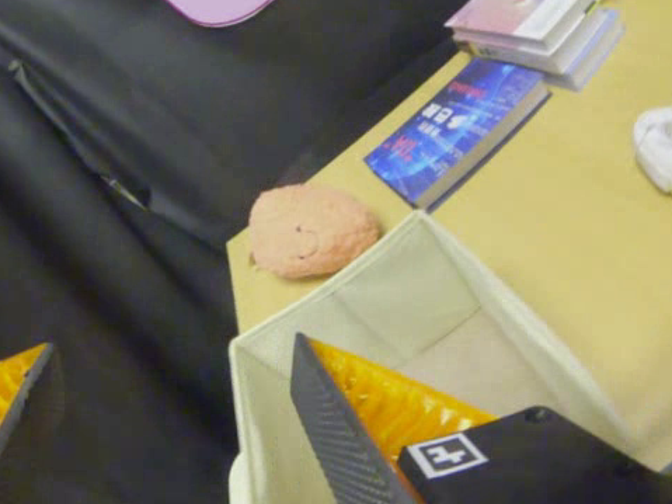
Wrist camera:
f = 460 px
| nearest to cam (the open cream fabric storage box at <432, 303>|the blue book at <458, 131>) | The open cream fabric storage box |
| nearest to cam (the spot at <243, 195>|the spot at <152, 340>) | The spot at <152, 340> |
| camera distance the spot at <319, 159> minus the spot at <124, 257> | 206 mm |
